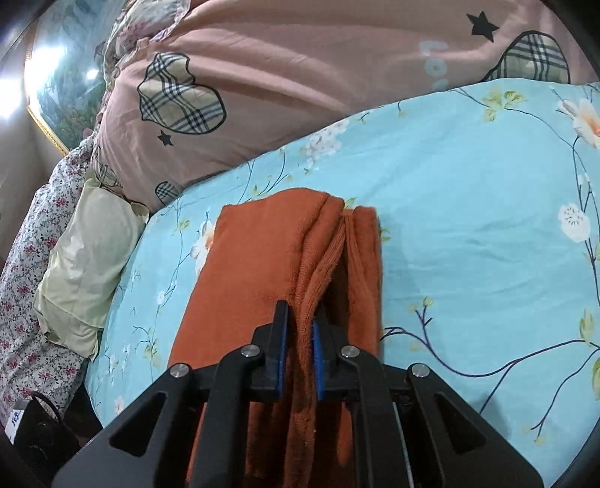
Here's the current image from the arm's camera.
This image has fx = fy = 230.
Operator: If I'm looking through this camera, how far away is the surface at (488, 224)? Tell me briefly.
Robot: About 0.123 metres from the camera.
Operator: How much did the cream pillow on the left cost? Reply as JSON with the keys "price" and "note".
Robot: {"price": null, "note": "The photo does not show what the pillow cost, so I can't tell."}
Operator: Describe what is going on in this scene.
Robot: A black gripper is reaching over a bed and has a folded rust-orange cloth between its jaws. The bed has a light blue covering with flowers and branches, and a pink fabric item with stars and plaid patches lies behind it. Off to the left are a cream pillow and a white fabric with small reddish flowers.
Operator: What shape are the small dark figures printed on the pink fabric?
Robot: Five-pointed stars
Operator: Does the point located at (300, 75) lie beyond 0.6 metres of the camera?
Robot: no
Operator: Distance of the light blue floral bedsheet located at (468, 210) from the lens? Tell me briefly.
Robot: 0.138 metres.
